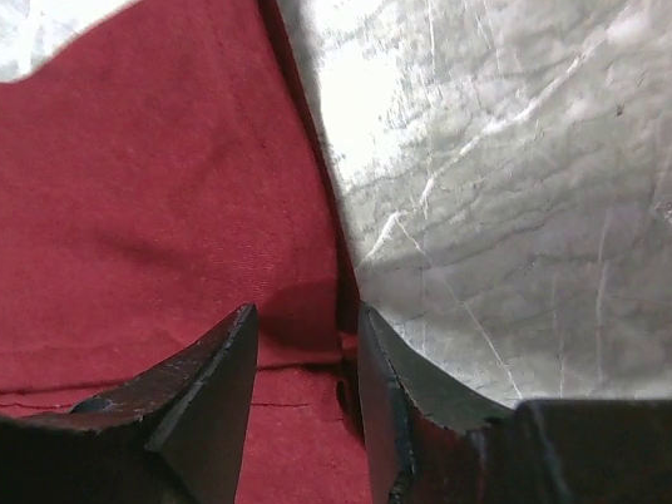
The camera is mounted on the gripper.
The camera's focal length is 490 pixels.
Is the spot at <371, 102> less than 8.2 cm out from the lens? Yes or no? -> no
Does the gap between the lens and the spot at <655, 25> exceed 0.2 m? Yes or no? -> no
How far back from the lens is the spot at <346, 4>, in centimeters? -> approximately 13.5 cm
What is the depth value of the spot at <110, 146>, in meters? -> approximately 0.169 m
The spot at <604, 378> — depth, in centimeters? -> approximately 14.1 cm
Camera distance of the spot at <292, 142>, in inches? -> approximately 5.9 in
